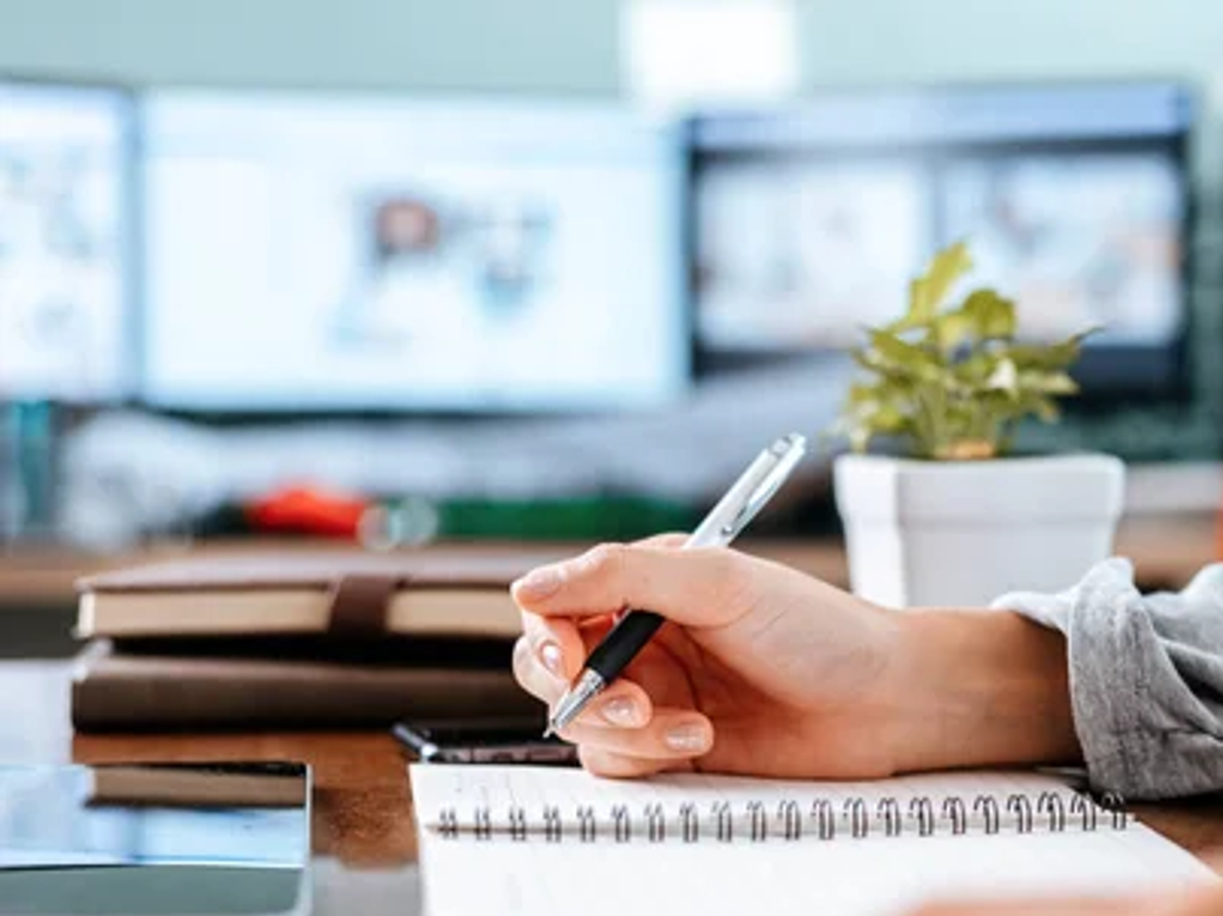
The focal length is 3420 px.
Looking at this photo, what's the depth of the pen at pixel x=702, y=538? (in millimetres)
1066 millimetres.

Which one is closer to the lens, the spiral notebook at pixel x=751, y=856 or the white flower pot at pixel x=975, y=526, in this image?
The spiral notebook.

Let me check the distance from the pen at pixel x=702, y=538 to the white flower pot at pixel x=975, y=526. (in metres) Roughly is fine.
0.15 metres.

